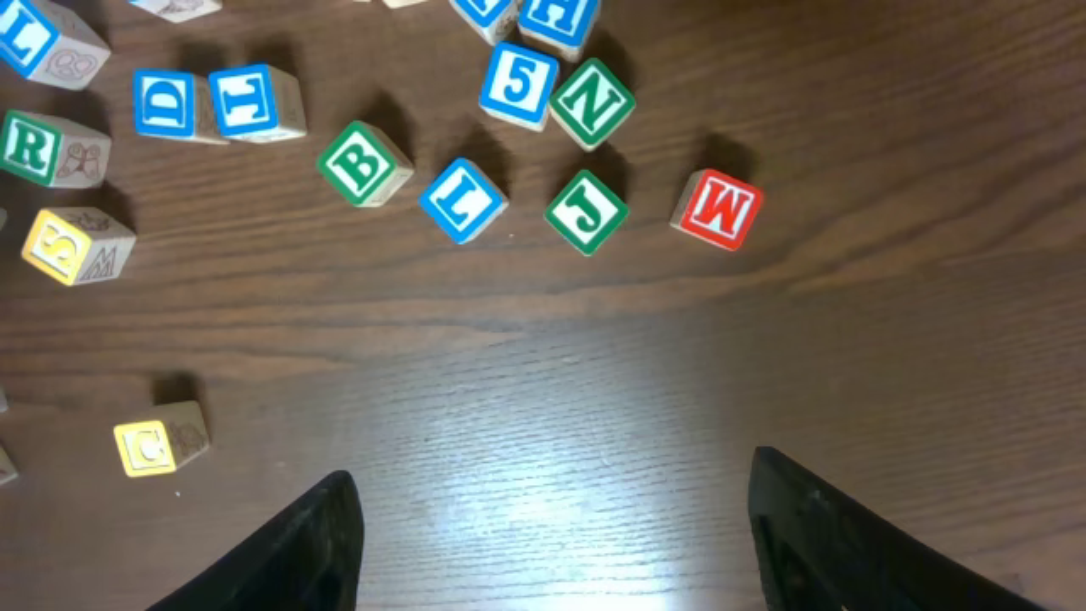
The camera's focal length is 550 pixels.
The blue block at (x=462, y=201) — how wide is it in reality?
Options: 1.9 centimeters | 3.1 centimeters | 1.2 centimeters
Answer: 3.1 centimeters
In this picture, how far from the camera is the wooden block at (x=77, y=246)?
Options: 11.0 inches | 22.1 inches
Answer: 11.0 inches
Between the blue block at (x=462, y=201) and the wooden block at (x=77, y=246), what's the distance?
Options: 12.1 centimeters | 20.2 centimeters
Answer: 20.2 centimeters
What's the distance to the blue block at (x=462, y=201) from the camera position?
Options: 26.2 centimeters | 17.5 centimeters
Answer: 26.2 centimeters
